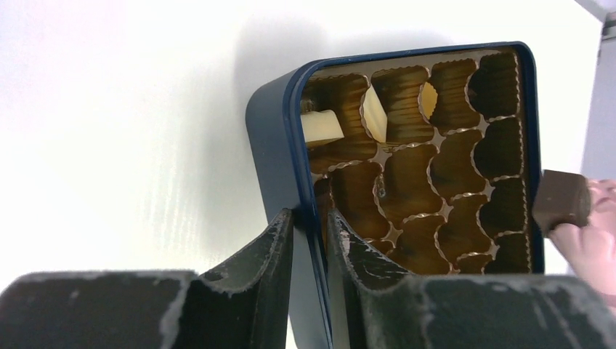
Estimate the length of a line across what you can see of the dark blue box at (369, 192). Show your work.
Real size ≈ 16.0 cm
Opposite edges: (266, 216), (539, 155)
Apparent size = √((539 − 266)² + (216 − 155)²) = 280 px
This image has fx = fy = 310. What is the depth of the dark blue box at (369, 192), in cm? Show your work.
Depth = focal length × real size ÷ apparent size = 310 × 16.0 ÷ 280 = 17.7 cm
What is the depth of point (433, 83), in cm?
18.2
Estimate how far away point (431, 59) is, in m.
0.17
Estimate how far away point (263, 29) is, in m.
0.17
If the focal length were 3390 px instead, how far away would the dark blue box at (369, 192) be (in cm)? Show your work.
Depth = focal length × real size ÷ apparent size = 3390 × 16.0 ÷ 280 = 193.7 cm
